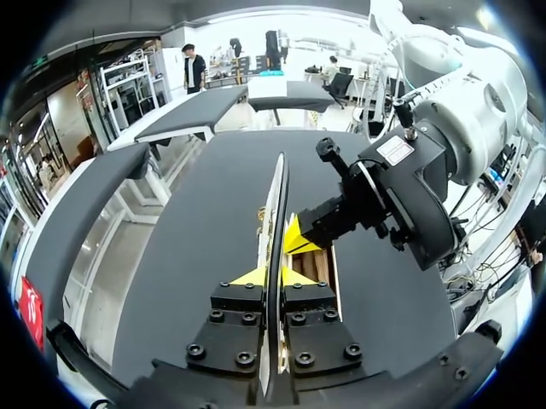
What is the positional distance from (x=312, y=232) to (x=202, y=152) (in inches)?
25.50

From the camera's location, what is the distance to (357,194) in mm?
140

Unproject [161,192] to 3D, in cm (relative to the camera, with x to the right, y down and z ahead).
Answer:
(-79.2, -7.7, 111.4)

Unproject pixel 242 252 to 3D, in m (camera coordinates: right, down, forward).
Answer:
(-0.060, 0.100, 0.351)

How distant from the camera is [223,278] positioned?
311mm

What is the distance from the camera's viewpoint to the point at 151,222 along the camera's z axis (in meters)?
1.382

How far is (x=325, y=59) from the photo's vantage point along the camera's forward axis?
3.593m

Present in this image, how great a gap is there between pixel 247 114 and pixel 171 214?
347.9 cm

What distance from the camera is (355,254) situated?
1.077 feet

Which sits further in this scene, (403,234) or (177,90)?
(177,90)

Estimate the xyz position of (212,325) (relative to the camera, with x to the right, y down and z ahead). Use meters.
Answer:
(-0.026, 0.053, 0.062)

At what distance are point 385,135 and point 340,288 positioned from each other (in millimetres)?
262

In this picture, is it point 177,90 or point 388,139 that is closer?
point 388,139

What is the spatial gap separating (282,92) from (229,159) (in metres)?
1.093

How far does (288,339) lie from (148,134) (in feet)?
4.805

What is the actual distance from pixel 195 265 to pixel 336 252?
28.6 centimetres

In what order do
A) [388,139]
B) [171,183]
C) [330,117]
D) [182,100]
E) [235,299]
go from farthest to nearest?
[330,117], [182,100], [171,183], [388,139], [235,299]

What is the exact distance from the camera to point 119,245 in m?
1.216

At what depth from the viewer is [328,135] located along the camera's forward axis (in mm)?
712

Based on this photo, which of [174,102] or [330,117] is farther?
[330,117]

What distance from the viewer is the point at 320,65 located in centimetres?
375.9

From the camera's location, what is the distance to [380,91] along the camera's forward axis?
1.486m

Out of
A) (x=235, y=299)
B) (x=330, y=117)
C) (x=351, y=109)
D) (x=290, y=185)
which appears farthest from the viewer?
(x=351, y=109)
